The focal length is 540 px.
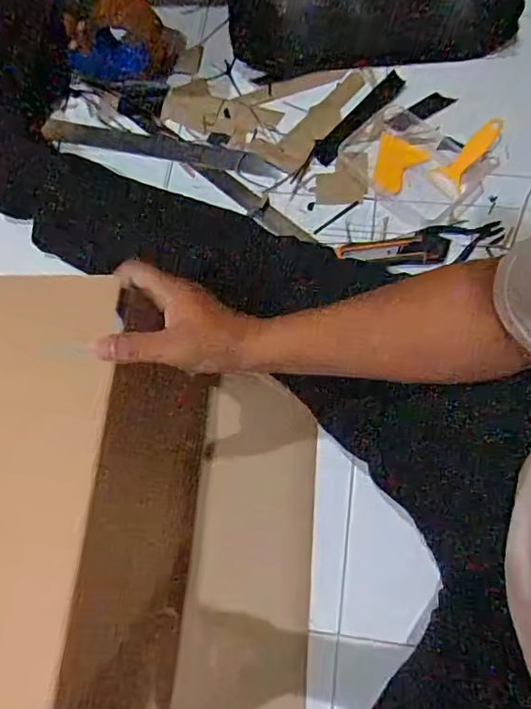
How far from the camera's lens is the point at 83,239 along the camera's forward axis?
2.331ft

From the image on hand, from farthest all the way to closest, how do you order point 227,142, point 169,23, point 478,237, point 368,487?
point 169,23
point 227,142
point 478,237
point 368,487

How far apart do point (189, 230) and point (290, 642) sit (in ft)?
1.60

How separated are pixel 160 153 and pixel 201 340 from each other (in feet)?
1.49

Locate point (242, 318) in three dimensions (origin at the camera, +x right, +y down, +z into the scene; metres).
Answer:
(-0.019, -0.031, 0.465)

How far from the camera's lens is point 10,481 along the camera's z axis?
56.4 centimetres

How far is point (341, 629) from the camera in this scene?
1.910 ft

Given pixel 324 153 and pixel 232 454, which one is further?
pixel 324 153

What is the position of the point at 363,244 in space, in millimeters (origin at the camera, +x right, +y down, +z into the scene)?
(129, -144, 705)

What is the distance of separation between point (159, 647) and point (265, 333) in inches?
14.31

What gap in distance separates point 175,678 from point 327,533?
216mm

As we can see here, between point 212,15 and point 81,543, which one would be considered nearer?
point 81,543

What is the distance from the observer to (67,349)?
569 millimetres

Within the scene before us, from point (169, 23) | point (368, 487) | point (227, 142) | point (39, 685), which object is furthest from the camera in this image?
point (169, 23)

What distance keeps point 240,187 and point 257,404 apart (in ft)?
1.02

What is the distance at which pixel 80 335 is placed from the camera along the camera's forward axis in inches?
22.25

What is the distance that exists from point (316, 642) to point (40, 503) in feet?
1.07

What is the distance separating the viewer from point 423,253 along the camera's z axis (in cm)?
69.0

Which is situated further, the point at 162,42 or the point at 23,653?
the point at 162,42

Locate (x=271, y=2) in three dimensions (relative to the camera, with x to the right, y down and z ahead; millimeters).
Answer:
(10, -545, 838)

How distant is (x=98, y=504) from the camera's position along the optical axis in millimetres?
593

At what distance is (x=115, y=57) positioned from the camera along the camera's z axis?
812 mm

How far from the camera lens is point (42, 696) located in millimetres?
501
